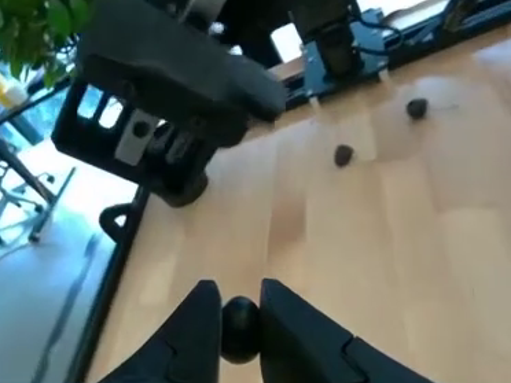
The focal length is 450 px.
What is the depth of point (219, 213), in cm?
66.4
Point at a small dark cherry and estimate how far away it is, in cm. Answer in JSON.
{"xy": [238, 327], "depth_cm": 9.5}
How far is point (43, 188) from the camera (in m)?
3.394
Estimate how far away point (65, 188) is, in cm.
352.2
